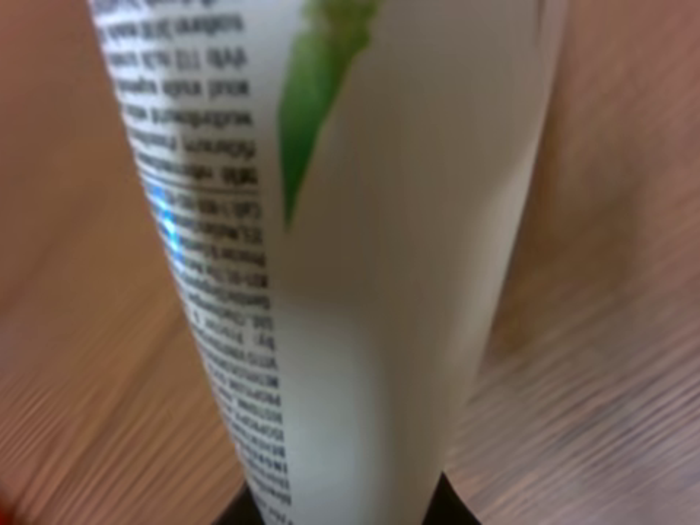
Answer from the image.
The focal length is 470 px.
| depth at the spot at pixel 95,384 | 30.7 cm. |
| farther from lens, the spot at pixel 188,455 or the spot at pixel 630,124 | The spot at pixel 188,455. |
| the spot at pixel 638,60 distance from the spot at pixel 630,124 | 2.7 cm. |
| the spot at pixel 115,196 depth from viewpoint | 28.1 cm. |
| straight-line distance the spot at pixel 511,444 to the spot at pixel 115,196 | 26.3 cm. |
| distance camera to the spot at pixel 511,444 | 24.5 cm. |
